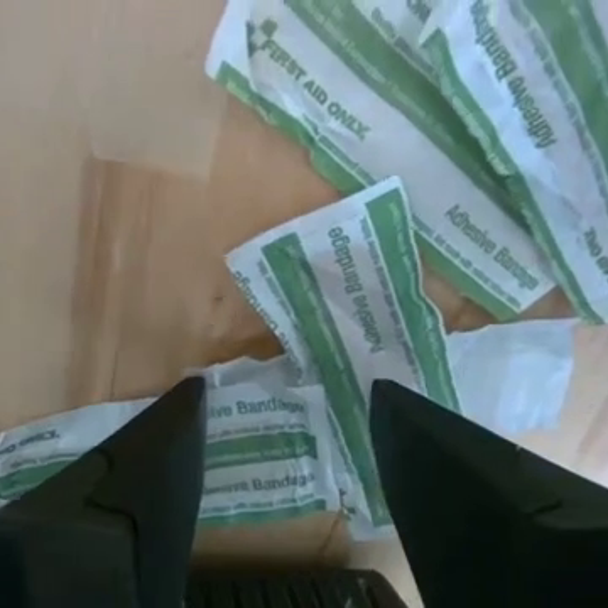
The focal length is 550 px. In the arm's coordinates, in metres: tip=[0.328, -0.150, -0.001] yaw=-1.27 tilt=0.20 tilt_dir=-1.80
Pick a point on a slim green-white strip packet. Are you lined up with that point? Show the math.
Slim green-white strip packet: at (340, 255)
Going straight down, the gripper lands at: (279, 370)
Gap right in the picture ≈ 0.011 m
Gap up in the picture ≈ 0.027 m
Picture right, in the arm's axes = (cos(yaw), sin(yaw)) = (cos(-1.27), sin(-1.27)) = (0.296, -0.955)
Picture up, in the arm's axes = (-sin(yaw), cos(yaw)) = (0.955, 0.296)
Move = gap right · picture right + gap up · picture up = 0.011 · (0.296, -0.955) + 0.027 · (0.955, 0.296) = (0.029, -0.003) m
Goal = tip + move = (0.328, -0.150) + (0.029, -0.003) = (0.357, -0.153) m
Length of the move = √(0.029² + (-0.003)²) = 0.029 m
Lined up (within 0.02 m)? 0.029 ≥ 0.02, so no
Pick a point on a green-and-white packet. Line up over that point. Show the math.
Green-and-white packet: at (335, 83)
Going straight down, the gripper lands at: (279, 370)
Gap right in the picture ≈ 0.008 m
Gap up in the picture ≈ 0.058 m
Picture right, in the arm's axes = (cos(yaw), sin(yaw)) = (cos(-1.27), sin(-1.27)) = (0.296, -0.955)
Picture up, in the arm's axes = (-sin(yaw), cos(yaw)) = (0.955, 0.296)
Move = gap right · picture right + gap up · picture up = 0.008 · (0.296, -0.955) + 0.058 · (0.955, 0.296) = (0.058, 0.010) m
Goal = tip + move = (0.328, -0.150) + (0.058, 0.010) = (0.386, -0.140) m
Length of the move = √(0.058² + 0.010²) = 0.059 m
Lined up before moving (within 0.02 m)? 0.059 ≥ 0.02, so no
